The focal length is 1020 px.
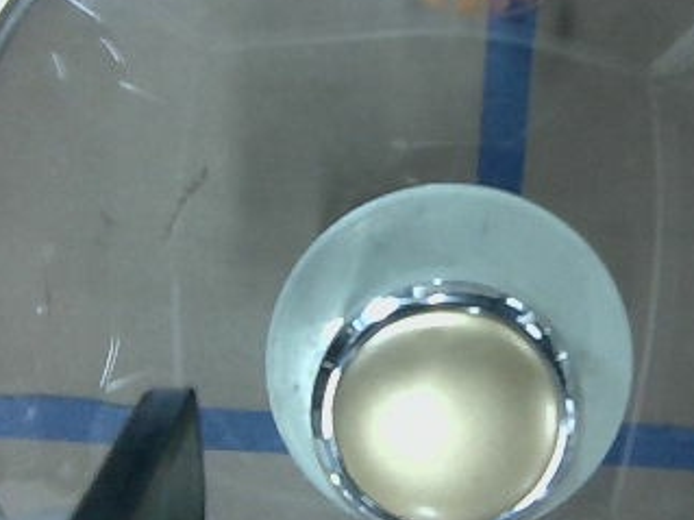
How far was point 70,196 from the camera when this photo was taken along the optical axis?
23.0 cm

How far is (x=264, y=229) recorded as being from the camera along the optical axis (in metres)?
0.228

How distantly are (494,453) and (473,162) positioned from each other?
3.05 inches

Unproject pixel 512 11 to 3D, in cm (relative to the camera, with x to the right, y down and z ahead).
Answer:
(3.5, -5.3, 21.2)

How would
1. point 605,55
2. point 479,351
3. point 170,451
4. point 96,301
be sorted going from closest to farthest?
point 170,451, point 479,351, point 605,55, point 96,301

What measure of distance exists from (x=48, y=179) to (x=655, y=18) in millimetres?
137

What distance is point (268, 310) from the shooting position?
0.762 ft

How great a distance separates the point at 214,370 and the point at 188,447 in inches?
3.77

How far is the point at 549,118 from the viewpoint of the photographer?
0.217m

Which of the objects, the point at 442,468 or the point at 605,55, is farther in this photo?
the point at 605,55

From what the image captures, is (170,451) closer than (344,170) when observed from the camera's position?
Yes

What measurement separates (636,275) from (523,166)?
0.116 ft

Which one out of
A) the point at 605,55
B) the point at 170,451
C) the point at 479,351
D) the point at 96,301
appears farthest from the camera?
the point at 96,301

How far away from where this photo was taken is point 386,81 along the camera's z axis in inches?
8.57

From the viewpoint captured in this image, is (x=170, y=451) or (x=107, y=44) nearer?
(x=170, y=451)

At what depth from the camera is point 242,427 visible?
0.238 meters

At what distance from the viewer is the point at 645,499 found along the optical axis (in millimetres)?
235

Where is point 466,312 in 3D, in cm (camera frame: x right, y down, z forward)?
(1.9, 0.8, 16.0)

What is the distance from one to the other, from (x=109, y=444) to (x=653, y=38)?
15.2 centimetres

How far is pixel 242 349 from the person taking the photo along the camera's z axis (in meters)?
0.235

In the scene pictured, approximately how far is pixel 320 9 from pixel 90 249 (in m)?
0.074

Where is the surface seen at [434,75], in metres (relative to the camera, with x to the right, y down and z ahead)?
(0.019, -0.040, 0.217)

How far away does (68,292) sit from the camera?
235 millimetres
